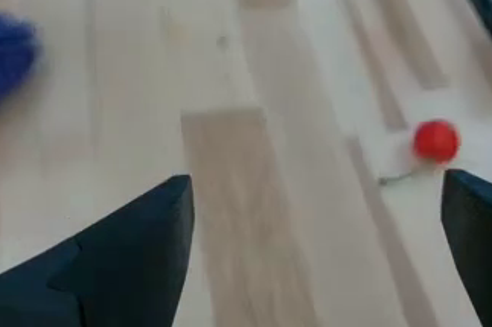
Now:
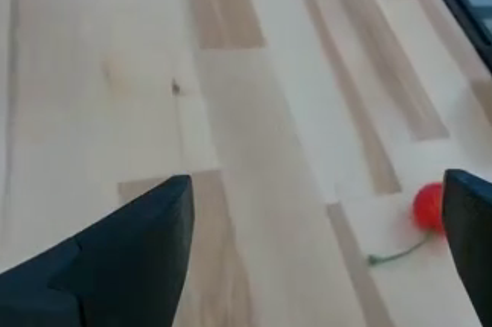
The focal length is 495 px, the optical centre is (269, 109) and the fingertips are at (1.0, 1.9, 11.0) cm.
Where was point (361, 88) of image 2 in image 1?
[376, 45]
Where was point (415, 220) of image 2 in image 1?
[417, 151]
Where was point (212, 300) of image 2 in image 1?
[254, 209]
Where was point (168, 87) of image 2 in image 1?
[214, 40]
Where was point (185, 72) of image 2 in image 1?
[229, 27]
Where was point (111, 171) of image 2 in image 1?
[172, 103]
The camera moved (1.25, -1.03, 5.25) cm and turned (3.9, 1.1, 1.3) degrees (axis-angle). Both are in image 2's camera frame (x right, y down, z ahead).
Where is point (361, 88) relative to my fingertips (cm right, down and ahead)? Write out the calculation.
In image 1: (376, 45)
Lens distortion: small, but the parallax is too slight for a reliable depth
Depth by eye ≈ 28.0 cm
Right of the camera = (x - centre x) * depth / focal length = (361 - 269) * 28.0 / 495 = 5.2 cm
Down from the camera = (y - centre y) * depth / focal length = (88 - 109) * 28.0 / 495 = -1.2 cm
Offset = (right, down, depth) - fingertips = (5.2, -1.2, 28.0) - (1.0, 1.9, 11.0) = (4.2, -3.1, 17.0) cm
Would closing now pinch that exact spot? no
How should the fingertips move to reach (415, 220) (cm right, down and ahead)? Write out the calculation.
In image 1: (417, 151)
Lens distortion: small
With the camera's turn undone = (417, 151) rotated by (-3.9, -1.1, -1.3) degrees = (409, 182)
Shift in y = 182 - 220 = -38 px
Pixels from centre = 182 - 109 = 73 px
Depth = (focal length * move down - pixels from centre * move ahead) / shift = (495 * (-1.03) - 73 * 5.25) / (-38) = (-509.85 - 383.25) / (-38) = -893.1 / (-38) = 23.5 cm
Right of the camera = (x - centre x) * depth / focal length = (415 - 269) * 23.5 / 495 = 6.9 cm
Down from the camera = (y - centre y) * depth / focal length = (220 - 109) * 23.5 / 495 = 5.3 cm
Offset = (right, down, depth) - fingertips = (6.9, 5.3, 23.5) - (1.0, 1.9, 11.0) = (5.9, 3.4, 12.5) cm
Would closing now pinch that exact spot? no
